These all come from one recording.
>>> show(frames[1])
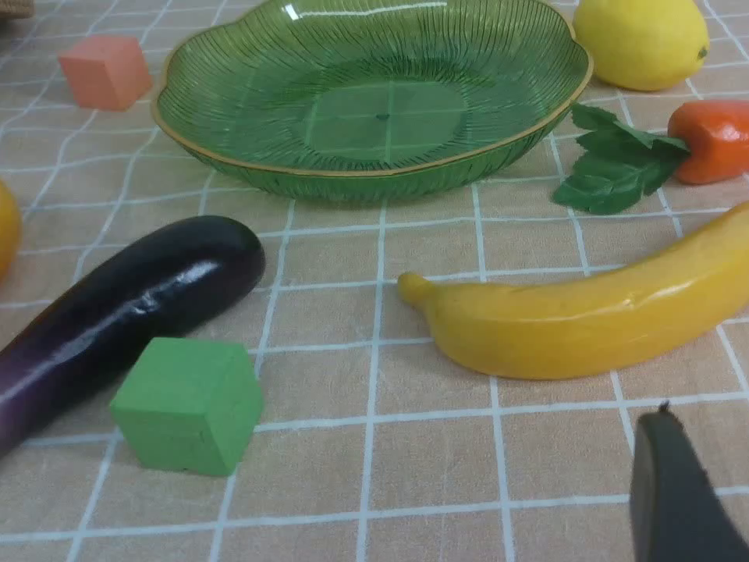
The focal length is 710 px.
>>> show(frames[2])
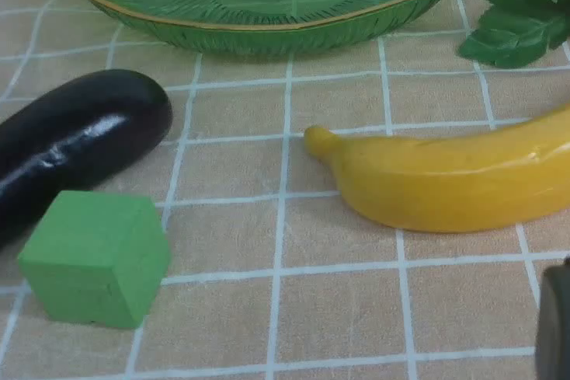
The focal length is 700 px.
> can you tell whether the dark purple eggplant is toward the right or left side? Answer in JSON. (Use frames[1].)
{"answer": "left"}
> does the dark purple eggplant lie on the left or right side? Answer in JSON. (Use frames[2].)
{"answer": "left"}
